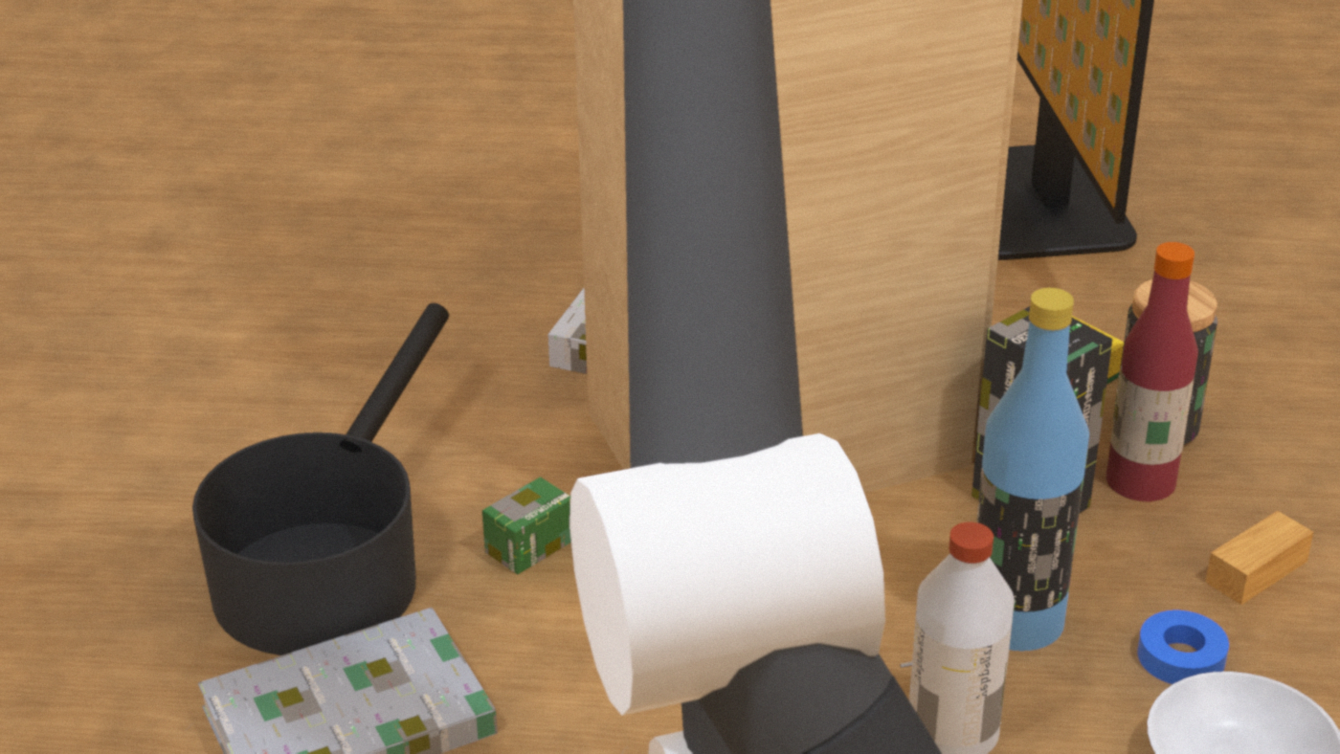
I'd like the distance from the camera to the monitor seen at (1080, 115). 200 centimeters
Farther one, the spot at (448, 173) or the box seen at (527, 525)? The spot at (448, 173)
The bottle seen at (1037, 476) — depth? 153 centimeters
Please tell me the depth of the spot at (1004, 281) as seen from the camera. 207 centimeters
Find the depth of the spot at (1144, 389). 172 centimeters
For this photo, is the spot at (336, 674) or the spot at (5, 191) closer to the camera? The spot at (336, 674)
